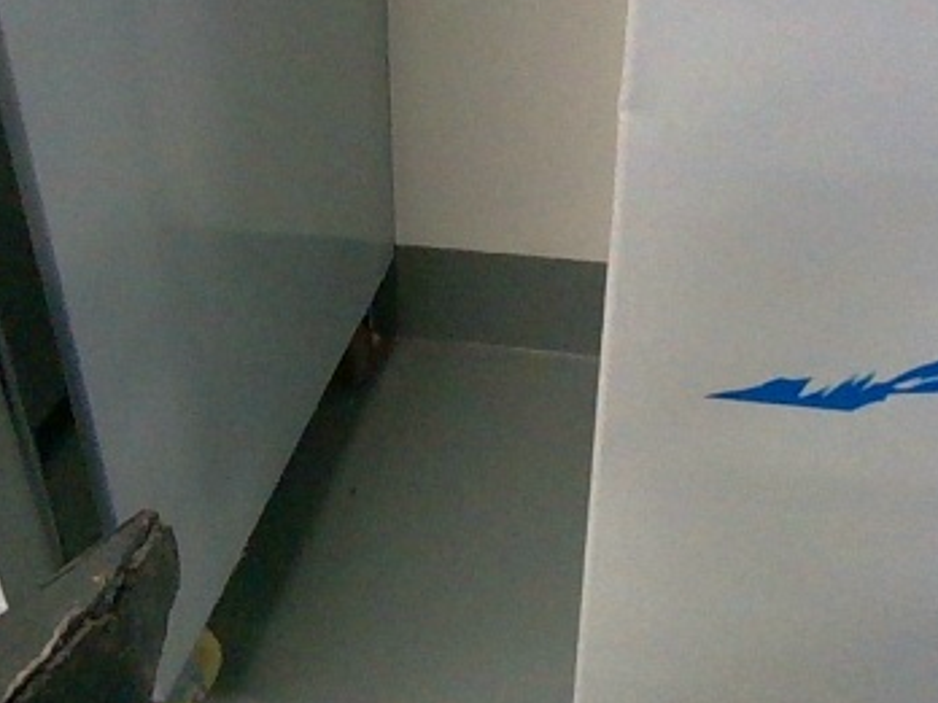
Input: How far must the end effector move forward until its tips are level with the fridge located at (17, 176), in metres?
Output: 0.296 m
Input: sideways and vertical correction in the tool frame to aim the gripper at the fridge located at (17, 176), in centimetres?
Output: Left by 19.0 cm, then down by 7.9 cm
